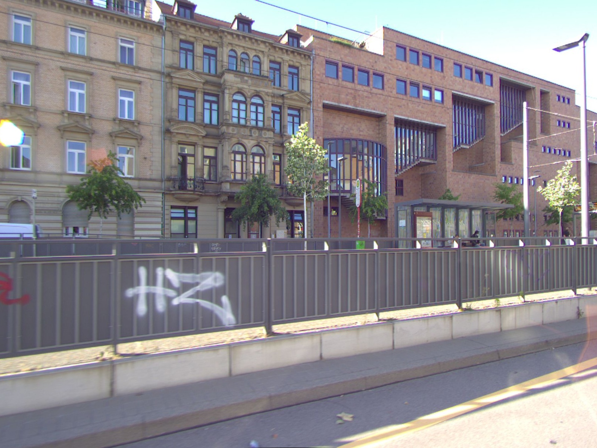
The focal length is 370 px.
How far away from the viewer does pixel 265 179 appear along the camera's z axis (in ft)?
94.4

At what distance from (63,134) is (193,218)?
9778mm

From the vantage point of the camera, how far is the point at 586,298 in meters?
6.33

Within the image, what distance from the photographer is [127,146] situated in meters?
25.4

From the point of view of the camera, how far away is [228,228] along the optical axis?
103 feet

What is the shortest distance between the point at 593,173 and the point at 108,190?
244 ft

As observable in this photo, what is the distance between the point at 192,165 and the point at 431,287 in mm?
27201

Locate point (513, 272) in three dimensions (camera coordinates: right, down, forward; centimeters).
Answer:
(334, 73, 575)

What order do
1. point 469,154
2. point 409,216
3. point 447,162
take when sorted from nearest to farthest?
point 409,216
point 447,162
point 469,154

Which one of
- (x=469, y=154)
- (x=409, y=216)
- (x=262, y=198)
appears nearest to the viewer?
(x=409, y=216)

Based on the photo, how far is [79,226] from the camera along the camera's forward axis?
24.1 metres

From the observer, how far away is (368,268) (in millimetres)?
4400

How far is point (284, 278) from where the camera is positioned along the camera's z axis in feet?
12.7

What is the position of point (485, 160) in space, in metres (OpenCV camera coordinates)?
(22.82, -7.46, 45.17)

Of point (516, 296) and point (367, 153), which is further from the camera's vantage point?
point (367, 153)

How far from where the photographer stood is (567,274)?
6.39 meters

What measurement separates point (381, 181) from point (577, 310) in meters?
29.5

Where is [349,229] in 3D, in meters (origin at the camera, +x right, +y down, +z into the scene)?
(4.82, 0.53, 35.30)

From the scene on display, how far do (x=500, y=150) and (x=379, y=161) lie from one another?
2193 cm

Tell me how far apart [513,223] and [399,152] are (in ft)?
62.1

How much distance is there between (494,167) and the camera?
44.4 m

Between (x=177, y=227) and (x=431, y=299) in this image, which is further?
(x=177, y=227)

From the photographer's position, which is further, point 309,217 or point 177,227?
point 309,217
